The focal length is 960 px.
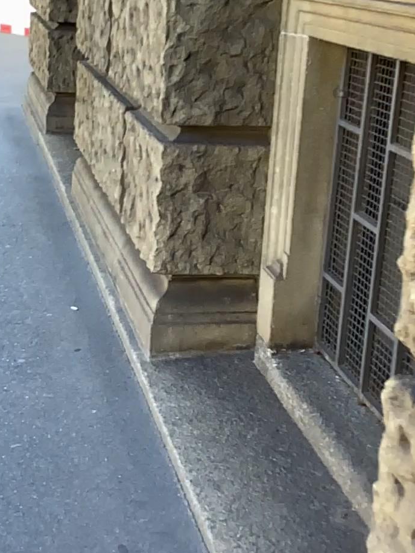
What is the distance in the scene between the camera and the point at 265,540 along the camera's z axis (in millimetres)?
2352

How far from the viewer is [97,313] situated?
12.4ft

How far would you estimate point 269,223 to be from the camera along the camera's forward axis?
121 inches

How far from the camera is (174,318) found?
3267mm

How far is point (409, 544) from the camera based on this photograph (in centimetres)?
145

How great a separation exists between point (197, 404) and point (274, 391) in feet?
0.78

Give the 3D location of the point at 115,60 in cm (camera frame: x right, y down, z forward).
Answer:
(-35, -82, 359)

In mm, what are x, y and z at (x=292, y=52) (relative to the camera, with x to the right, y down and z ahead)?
(259, -681, 2899)

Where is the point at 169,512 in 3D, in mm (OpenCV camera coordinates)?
(-98, 596, 2520)

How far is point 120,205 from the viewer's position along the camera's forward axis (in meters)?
3.65

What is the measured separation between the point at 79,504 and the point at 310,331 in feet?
3.28

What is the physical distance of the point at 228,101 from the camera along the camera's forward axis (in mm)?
3005

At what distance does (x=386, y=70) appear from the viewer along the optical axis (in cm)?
261

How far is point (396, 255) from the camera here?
259cm
